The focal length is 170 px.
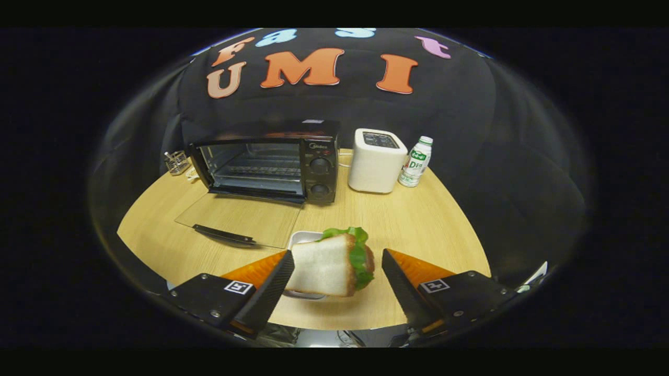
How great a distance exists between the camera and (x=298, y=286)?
0.151 meters

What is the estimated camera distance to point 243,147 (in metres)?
0.499

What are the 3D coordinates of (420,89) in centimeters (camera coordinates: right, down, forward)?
(34.9, -51.6, 52.5)

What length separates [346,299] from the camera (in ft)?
0.703

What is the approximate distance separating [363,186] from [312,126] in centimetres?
20.9

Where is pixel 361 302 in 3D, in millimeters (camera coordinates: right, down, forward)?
(35, 188, 211)

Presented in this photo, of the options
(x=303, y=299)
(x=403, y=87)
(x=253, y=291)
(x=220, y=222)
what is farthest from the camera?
(x=403, y=87)

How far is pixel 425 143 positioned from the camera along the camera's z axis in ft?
1.280

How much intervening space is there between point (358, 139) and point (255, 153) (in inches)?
14.17

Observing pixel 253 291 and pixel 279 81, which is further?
pixel 279 81

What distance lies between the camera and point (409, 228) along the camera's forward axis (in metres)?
0.349

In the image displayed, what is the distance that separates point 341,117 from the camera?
0.676 meters

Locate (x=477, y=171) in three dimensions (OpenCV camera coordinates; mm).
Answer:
(754, -149, 689)

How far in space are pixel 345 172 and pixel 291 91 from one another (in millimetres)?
502

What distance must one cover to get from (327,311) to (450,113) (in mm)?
897

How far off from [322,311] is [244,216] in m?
0.280

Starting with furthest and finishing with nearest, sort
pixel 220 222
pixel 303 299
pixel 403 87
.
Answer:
pixel 403 87
pixel 220 222
pixel 303 299

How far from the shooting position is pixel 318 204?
403mm

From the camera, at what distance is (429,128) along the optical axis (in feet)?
2.126

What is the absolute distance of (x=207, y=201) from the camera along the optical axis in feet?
1.232

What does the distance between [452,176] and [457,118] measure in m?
0.366

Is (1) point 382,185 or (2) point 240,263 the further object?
(1) point 382,185

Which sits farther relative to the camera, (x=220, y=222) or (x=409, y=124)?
(x=409, y=124)
